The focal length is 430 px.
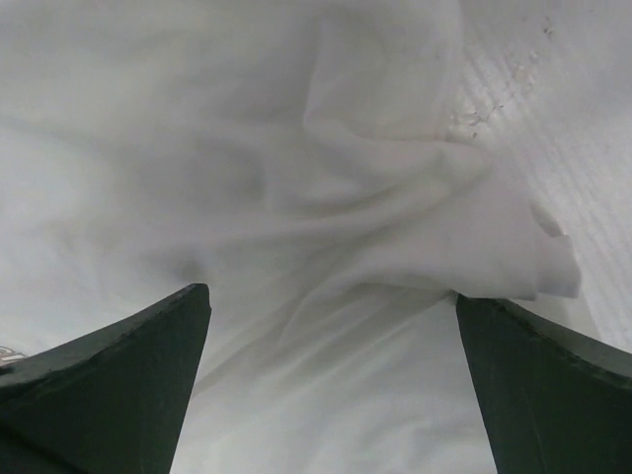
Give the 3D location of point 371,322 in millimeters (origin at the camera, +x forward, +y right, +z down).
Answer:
(163, 22, 33)

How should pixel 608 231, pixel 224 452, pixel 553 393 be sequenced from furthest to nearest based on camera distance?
1. pixel 224 452
2. pixel 608 231
3. pixel 553 393

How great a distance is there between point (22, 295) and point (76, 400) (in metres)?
0.150

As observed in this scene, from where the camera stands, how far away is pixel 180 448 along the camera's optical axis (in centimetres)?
21.3

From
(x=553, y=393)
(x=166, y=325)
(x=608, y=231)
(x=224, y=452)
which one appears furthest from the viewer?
(x=224, y=452)

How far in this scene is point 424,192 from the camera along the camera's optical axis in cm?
14.0

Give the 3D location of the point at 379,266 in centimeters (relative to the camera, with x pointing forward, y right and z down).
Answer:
(15.0, 2.3, 1.0)

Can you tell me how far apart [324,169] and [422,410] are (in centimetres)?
10.9

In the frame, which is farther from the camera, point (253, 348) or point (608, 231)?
point (253, 348)

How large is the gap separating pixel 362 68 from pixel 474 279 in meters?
0.079

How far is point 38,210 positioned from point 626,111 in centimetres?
21.2

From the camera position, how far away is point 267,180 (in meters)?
0.149

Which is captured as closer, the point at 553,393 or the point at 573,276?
the point at 553,393

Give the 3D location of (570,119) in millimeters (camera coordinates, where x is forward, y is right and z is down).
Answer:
(125, 77, -35)

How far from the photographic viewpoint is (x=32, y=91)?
15.7cm

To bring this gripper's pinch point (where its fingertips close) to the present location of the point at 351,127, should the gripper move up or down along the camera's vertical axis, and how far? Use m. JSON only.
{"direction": "up", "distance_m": 0.054}

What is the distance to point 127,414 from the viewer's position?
0.092 m

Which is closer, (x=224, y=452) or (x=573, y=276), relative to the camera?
(x=573, y=276)

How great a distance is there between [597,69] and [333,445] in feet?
0.584

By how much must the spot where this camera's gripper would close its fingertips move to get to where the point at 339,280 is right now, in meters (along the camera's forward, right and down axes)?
(0.007, 0.002, -0.003)

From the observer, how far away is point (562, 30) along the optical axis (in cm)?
11.7

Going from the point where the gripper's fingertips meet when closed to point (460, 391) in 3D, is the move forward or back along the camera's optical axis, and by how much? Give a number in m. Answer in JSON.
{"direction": "forward", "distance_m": 0.020}

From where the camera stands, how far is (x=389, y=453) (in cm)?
18.9

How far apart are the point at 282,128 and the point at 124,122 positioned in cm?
5.8

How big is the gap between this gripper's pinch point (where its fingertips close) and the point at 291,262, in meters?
0.021

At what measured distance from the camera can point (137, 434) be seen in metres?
0.097

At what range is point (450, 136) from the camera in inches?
5.25
